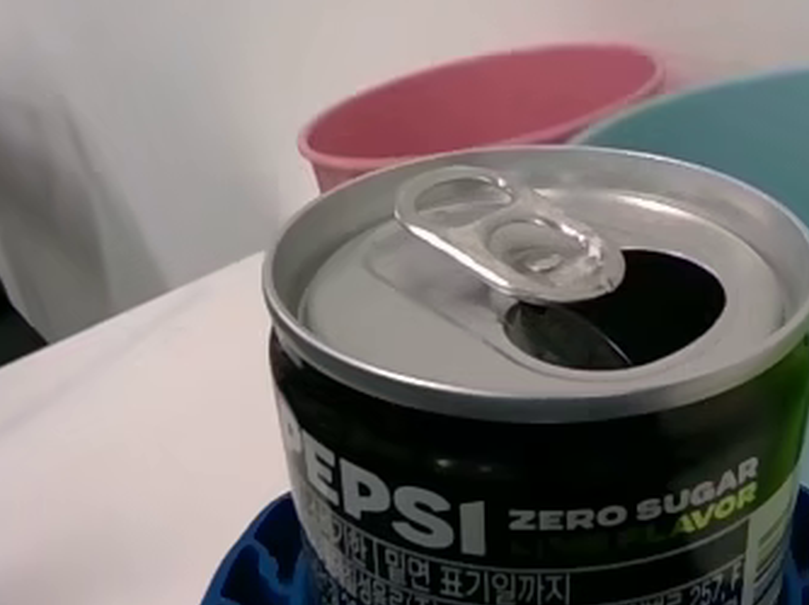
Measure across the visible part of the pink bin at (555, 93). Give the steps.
True size ≈ 17.0 cm
Edge pixels: (299, 144), (662, 69)
Apparent size = √((662 − 299)² + (144 − 69)²) = 371 px
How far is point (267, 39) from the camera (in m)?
0.81
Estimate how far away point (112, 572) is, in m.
0.53
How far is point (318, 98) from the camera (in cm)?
77.6
